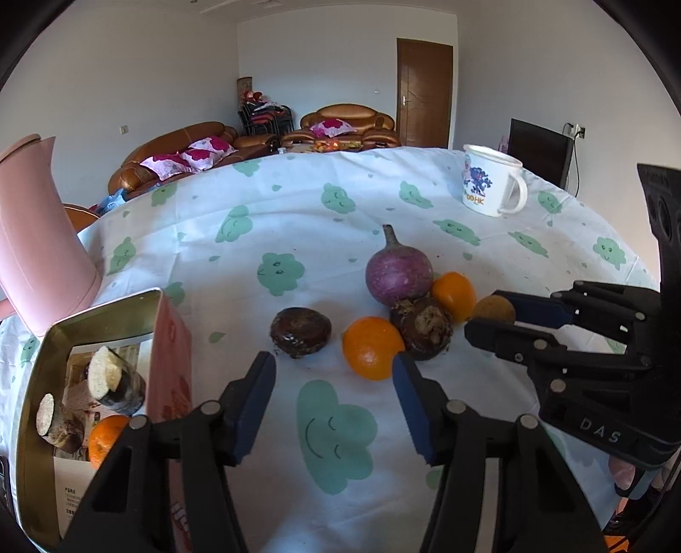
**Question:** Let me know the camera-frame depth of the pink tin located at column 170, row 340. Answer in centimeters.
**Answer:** Its depth is about 14.2 centimeters.

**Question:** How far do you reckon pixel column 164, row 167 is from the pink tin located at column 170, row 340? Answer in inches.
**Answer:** Straight line: 92.4 inches.

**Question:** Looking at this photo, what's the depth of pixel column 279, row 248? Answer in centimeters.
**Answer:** Roughly 27.0 centimeters.

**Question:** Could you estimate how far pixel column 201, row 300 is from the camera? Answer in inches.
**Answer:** It's roughly 8.3 inches from the lens.

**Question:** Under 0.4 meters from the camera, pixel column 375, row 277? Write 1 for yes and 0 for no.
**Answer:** 1

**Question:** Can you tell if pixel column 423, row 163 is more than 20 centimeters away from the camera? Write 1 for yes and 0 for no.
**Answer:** 1

